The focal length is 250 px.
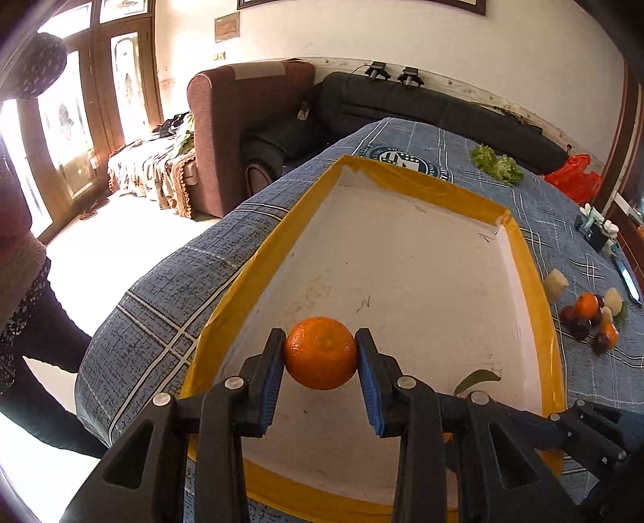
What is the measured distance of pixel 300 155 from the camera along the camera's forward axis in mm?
1191

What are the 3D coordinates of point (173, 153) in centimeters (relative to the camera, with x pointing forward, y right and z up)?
(128.5, -97.0, 77.6)

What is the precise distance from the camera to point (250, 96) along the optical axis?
1014 millimetres

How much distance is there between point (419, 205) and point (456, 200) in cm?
5.0

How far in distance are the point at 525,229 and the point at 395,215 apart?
22.6 centimetres

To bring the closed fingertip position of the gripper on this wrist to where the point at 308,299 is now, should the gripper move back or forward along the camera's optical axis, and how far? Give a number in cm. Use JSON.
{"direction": "forward", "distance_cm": 4.7}

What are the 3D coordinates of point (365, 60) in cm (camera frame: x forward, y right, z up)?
(120.6, 30.4, 142.7)

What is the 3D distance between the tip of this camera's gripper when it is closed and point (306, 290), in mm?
57

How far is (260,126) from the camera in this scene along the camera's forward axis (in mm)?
1180

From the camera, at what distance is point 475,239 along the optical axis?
0.818ft

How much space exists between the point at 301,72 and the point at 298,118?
0.379 metres

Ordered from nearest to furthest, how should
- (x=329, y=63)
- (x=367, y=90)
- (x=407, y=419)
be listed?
(x=407, y=419)
(x=367, y=90)
(x=329, y=63)

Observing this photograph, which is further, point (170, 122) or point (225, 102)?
point (170, 122)

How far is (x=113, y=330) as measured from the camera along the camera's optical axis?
13.8 cm

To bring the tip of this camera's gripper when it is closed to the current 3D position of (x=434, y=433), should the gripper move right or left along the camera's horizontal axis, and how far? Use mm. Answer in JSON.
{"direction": "right", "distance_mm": 31}

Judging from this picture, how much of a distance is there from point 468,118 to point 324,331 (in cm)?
156.0

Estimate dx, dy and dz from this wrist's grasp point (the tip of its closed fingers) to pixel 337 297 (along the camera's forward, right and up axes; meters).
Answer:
(0.051, 0.012, 0.015)

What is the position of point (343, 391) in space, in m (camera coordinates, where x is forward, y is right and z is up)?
(0.134, 0.013, -0.071)

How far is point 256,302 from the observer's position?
16.3 cm

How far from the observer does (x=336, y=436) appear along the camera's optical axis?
0.379 ft

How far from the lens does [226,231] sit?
8.54 inches

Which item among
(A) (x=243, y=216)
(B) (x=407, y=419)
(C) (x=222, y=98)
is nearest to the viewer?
(B) (x=407, y=419)

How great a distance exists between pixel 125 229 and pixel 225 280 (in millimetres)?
1817

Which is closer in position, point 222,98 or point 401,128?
point 401,128

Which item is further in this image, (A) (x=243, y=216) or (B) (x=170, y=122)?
(B) (x=170, y=122)

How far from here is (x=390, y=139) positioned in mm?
444

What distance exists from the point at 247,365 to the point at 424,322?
135 mm
